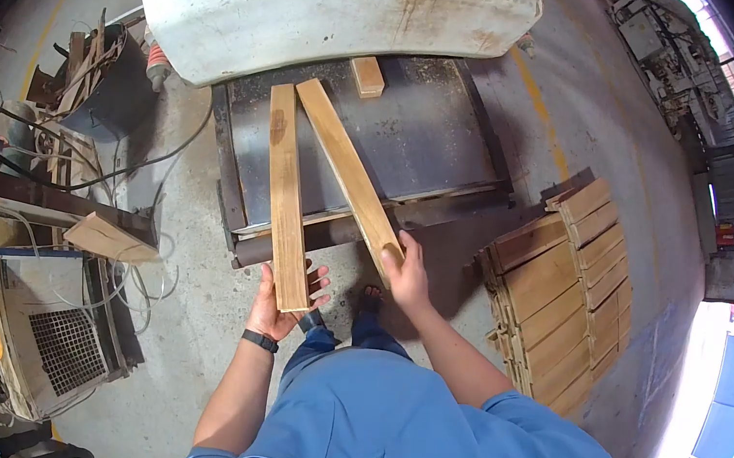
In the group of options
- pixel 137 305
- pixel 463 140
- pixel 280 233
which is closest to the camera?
pixel 280 233

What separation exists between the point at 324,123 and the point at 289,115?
75 mm

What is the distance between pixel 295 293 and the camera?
473 mm

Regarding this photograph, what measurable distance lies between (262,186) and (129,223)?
98.5 centimetres

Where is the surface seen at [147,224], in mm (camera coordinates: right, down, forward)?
(-1151, -59, 1274)

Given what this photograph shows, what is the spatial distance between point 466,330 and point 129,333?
1.869m

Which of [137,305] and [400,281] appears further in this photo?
[137,305]

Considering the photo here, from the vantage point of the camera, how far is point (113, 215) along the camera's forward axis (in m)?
0.916

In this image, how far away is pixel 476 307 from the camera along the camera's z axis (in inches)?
62.89

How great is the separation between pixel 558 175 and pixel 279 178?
205.4 cm

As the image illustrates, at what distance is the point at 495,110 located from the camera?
1.692 m

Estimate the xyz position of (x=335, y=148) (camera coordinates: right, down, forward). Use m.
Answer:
(-0.062, -0.165, 0.596)

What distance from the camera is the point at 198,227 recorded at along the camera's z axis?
1315 millimetres

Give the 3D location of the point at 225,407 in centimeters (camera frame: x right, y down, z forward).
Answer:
(-20.9, 26.2, 34.9)

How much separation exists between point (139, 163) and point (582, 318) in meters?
2.642

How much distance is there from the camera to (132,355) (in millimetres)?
1141

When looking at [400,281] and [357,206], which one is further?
[357,206]

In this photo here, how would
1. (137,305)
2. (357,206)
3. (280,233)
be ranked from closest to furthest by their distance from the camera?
(280,233), (357,206), (137,305)

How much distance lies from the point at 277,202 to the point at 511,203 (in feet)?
1.962

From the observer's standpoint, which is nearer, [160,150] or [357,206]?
[357,206]

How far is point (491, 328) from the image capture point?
62.34 inches

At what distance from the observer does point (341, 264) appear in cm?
142.7

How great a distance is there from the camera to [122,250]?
3.317ft
